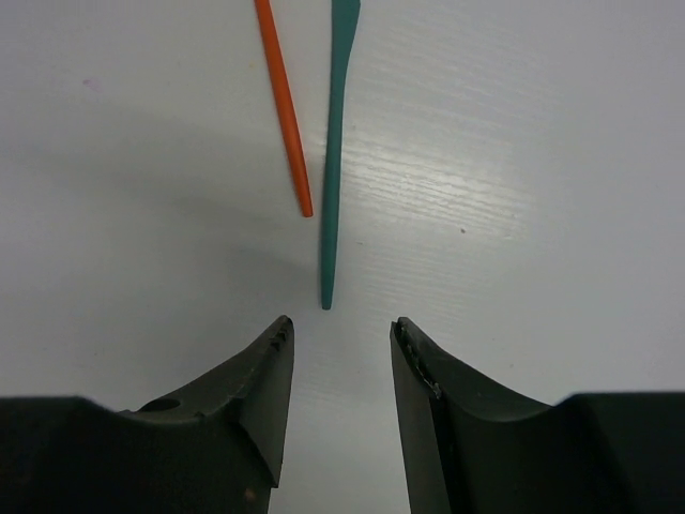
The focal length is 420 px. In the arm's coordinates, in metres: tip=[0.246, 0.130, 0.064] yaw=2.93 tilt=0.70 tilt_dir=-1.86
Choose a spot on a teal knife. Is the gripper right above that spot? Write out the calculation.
Teal knife: pixel (334, 145)
Where the gripper would land: (330, 285)
Error right in the image ≈ 0.003 m
Error up in the image ≈ 0.072 m
Image right, in the arm's axes = (cos(yaw), sin(yaw)) = (cos(2.93), sin(2.93)) = (-0.978, 0.210)
Image up, in the arm's axes = (-sin(yaw), cos(yaw)) = (-0.210, -0.978)
Move = error right × image right + error up × image up = 0.003 × (-0.978, 0.210) + 0.072 × (-0.210, -0.978) = (-0.018, -0.070) m
Goal = tip + move = (0.246, 0.130) + (-0.018, -0.070) = (0.228, 0.060) m
Distance to move = √((-0.018)² + (-0.070)²) = 0.072 m
Lined up (within 0.02 m)? 0.072 ≥ 0.02, so no
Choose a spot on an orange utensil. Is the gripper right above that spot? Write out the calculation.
Orange utensil: pixel (270, 38)
Where the gripper would land: (330, 285)
Error right in the image ≈ -0.027 m
Error up in the image ≈ 0.123 m
Image right, in the arm's axes = (cos(yaw), sin(yaw)) = (cos(2.93), sin(2.93)) = (-0.978, 0.210)
Image up, in the arm's axes = (-sin(yaw), cos(yaw)) = (-0.210, -0.978)
Move = error right × image right + error up × image up = -0.027 × (-0.978, 0.210) + 0.123 × (-0.210, -0.978) = (0.001, -0.126) m
Goal = tip + move = (0.246, 0.130) + (0.001, -0.126) = (0.247, 0.004) m
Distance to move = √(0.001² + (-0.126)²) = 0.126 m
Lined up (within 0.02 m)? 0.126 ≥ 0.02, so no
